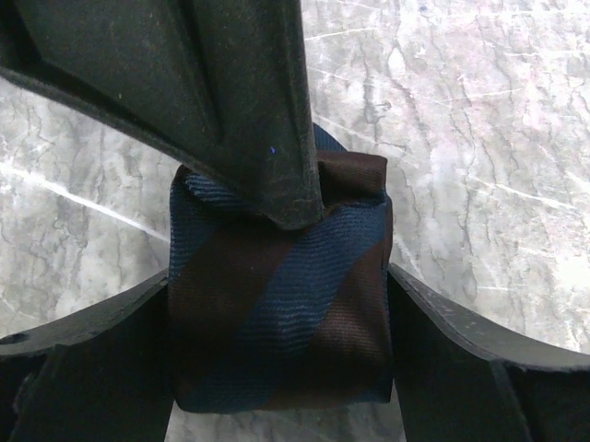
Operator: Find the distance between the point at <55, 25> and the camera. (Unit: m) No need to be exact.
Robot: ~0.06 m.
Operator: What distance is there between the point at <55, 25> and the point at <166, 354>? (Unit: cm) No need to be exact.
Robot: ~8 cm.
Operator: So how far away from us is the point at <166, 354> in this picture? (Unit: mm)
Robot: ~110 mm.
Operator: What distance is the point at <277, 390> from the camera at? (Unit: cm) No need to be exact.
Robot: ~10 cm.
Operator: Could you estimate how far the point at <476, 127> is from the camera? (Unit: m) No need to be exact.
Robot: ~0.17 m.
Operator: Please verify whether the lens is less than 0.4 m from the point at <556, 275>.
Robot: Yep.
